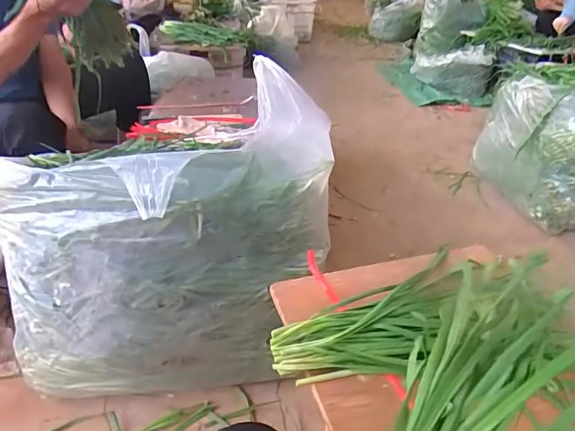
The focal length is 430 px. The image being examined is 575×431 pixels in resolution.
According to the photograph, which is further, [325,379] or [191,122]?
[191,122]

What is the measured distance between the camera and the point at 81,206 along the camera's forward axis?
708mm

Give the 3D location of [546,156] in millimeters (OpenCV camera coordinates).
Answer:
(846, -193, 1434)

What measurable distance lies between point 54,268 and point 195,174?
0.30 meters

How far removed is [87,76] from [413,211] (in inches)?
48.40

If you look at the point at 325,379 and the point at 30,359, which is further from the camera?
the point at 30,359

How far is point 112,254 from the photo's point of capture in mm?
736

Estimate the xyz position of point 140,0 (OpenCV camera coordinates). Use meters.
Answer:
(-0.698, -1.019, 2.028)

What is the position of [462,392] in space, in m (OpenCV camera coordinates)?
(0.148, 0.149, 0.369)

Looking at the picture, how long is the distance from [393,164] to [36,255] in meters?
1.56

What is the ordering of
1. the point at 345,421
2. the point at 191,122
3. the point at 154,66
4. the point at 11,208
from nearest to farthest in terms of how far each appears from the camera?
the point at 345,421 → the point at 11,208 → the point at 191,122 → the point at 154,66

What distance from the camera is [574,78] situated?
1428mm

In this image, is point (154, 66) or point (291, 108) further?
point (154, 66)

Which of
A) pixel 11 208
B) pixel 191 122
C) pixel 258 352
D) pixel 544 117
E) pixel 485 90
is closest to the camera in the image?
pixel 11 208

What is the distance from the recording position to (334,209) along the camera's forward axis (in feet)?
5.23

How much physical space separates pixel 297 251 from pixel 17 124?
2.463ft

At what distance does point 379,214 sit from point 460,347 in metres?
1.27

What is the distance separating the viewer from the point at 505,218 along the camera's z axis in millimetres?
1606

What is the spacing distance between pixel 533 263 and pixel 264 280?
471mm

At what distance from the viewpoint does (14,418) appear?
0.87 metres

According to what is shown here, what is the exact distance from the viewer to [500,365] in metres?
0.39

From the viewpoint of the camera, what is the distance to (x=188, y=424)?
0.86 meters

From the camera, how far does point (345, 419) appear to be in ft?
1.61
